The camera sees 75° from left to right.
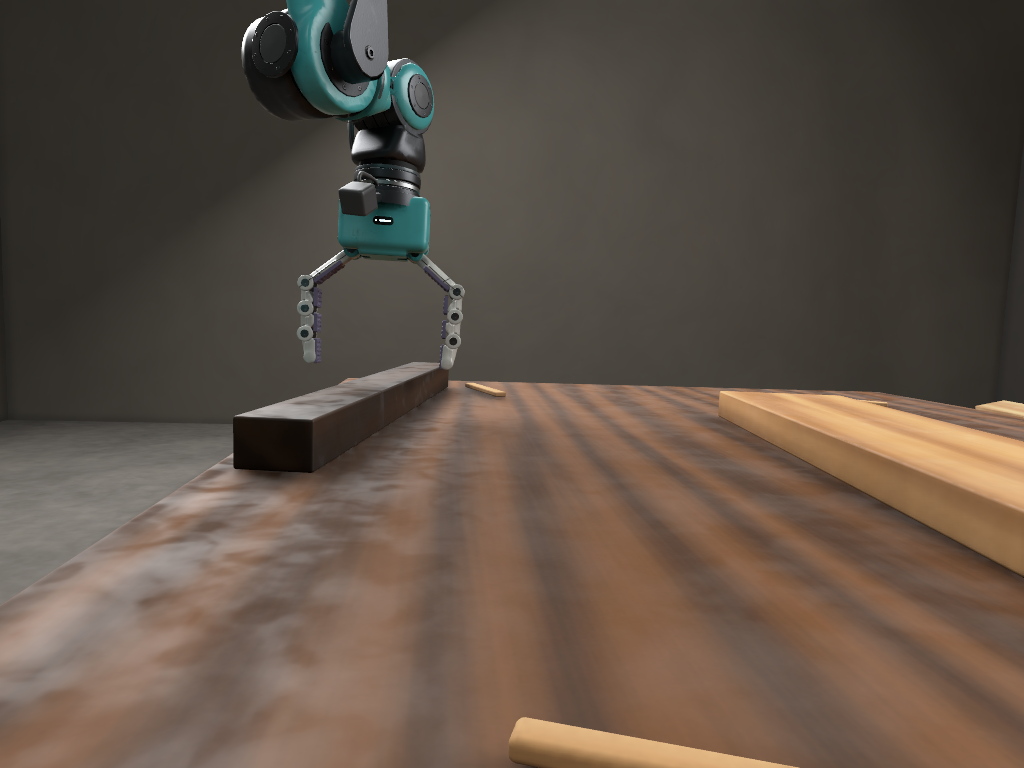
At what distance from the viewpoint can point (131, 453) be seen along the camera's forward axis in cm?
231.9

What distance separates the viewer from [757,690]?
0.18 meters

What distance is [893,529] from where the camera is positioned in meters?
0.33

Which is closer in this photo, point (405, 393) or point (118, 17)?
point (405, 393)

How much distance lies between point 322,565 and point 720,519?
0.642 ft

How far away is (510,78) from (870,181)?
1776mm

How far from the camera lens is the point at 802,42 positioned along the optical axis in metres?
3.07

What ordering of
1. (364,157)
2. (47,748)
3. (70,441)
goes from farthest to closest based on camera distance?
(70,441) → (364,157) → (47,748)

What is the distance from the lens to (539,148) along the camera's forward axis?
299.9 centimetres

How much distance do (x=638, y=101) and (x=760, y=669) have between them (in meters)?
3.19

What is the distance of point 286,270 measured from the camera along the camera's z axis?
2940mm

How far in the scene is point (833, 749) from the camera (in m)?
0.15

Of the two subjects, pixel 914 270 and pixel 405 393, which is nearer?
pixel 405 393

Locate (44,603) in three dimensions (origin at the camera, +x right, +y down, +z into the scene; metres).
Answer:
(-0.151, 0.071, 0.215)

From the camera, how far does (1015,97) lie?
320.5 centimetres

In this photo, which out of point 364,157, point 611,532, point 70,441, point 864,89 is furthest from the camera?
point 864,89

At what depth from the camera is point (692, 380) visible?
3.18 m

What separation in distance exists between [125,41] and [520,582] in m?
3.36

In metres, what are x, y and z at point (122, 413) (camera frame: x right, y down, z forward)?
(-1.718, 0.130, 2.930)

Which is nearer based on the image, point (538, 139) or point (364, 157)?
point (364, 157)

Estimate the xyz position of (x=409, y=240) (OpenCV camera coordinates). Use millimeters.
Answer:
(-96, -134, 622)

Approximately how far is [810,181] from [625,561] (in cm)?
334.2

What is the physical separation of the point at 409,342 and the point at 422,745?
2.92 meters
